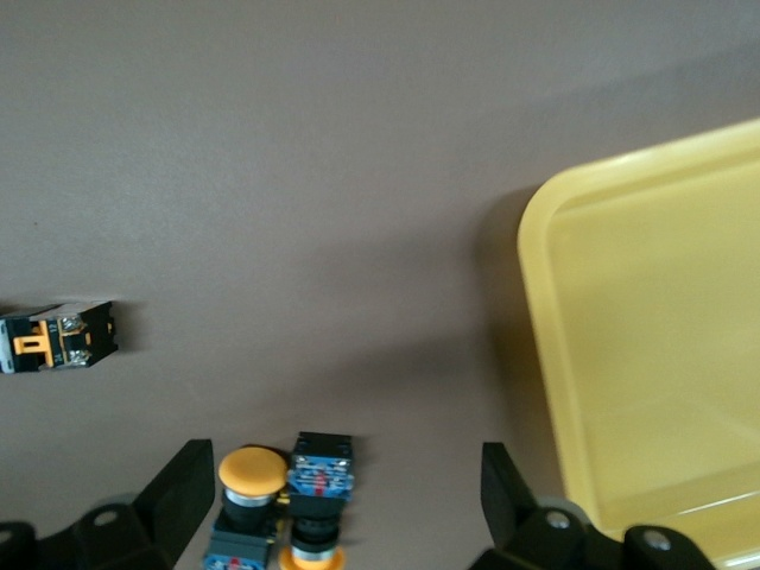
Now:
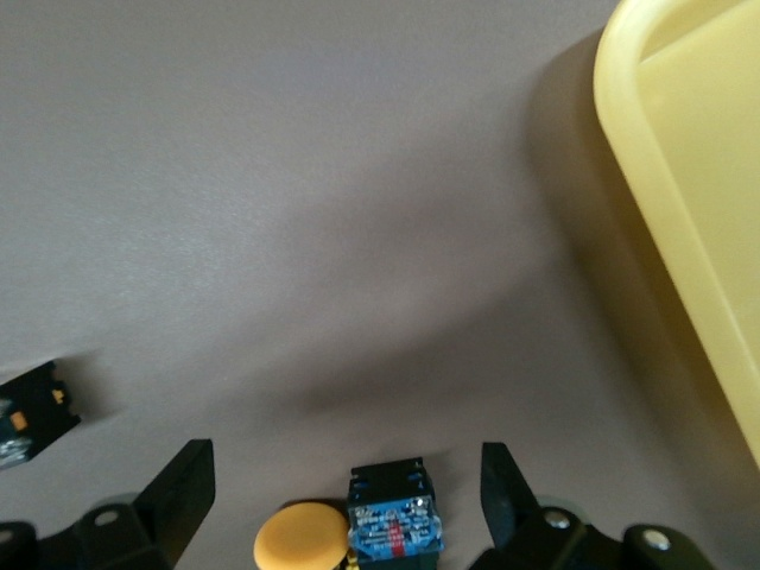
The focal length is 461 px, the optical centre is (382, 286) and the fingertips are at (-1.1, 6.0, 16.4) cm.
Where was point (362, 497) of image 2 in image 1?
[304, 450]
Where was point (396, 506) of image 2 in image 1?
[325, 461]
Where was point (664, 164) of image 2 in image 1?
[554, 292]
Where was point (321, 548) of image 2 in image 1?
[267, 478]
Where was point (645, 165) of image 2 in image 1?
[541, 289]
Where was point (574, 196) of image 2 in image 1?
[498, 287]
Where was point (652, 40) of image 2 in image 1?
[566, 203]
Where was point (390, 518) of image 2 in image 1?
[319, 468]
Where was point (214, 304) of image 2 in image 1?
[237, 293]
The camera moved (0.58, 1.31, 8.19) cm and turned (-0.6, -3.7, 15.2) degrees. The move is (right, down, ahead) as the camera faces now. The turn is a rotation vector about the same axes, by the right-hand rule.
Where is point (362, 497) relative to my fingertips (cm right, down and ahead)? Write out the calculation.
Match in image 1: (304, 450)
Lens distortion: small
With the camera's turn undone = (304, 450) rotated by (0.6, 3.7, -15.2) degrees = (379, 454)
Disparity in y = 454 - 497 = -43 px
Pixels from centre = 454 - 286 = 168 px
Depth = (focal length * move down - pixels from centre * move ahead) / disparity = (461 * 1.31 - 168 * 8.19) / (-43) = (603.91 - 1375.92) / (-43) = -772.01 / (-43) = 18.0 cm
Right of the camera = (x - centre x) * depth / focal length = (362 - 382) * 18.0 / 461 = -0.8 cm
Down from the camera = (y - centre y) * depth / focal length = (497 - 286) * 18.0 / 461 = 8.2 cm
From the fingertips = (right, down, depth) - fingertips = (-0.8, 8.2, 18.0) - (-1.1, 6.0, 16.4) = (0.3, 2.2, 1.6) cm
Between the fingers? no
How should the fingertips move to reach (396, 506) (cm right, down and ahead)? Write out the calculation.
Match in image 1: (325, 461)
Lens distortion: small
With the camera's turn undone = (325, 461) rotated by (0.6, 3.7, -15.2) degrees = (402, 460)
Disparity in y = 460 - 506 = -46 px
Pixels from centre = 460 - 286 = 174 px
Depth = (focal length * move down - pixels from centre * move ahead) / disparity = (461 * 1.31 - 174 * 8.19) / (-46) = (603.91 - 1425.06) / (-46) = -821.15 / (-46) = 17.9 cm
Right of the camera = (x - centre x) * depth / focal length = (396 - 382) * 17.9 / 461 = 0.5 cm
Down from the camera = (y - centre y) * depth / focal length = (506 - 286) * 17.9 / 461 = 8.5 cm
From the fingertips = (right, down, depth) - fingertips = (0.5, 8.5, 17.9) - (-1.1, 6.0, 16.4) = (1.6, 2.5, 1.5) cm
Between the fingers? no
